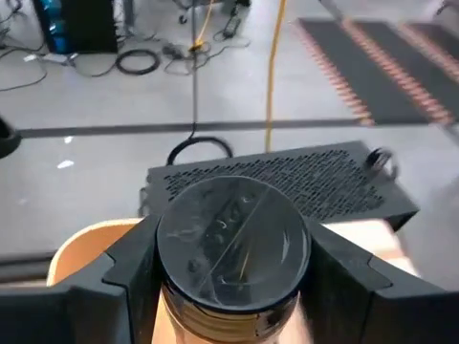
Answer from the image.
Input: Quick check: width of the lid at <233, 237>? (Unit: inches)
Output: roughly 1.6in
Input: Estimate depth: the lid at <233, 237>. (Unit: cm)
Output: The lid at <233, 237> sits about 8.5cm away.
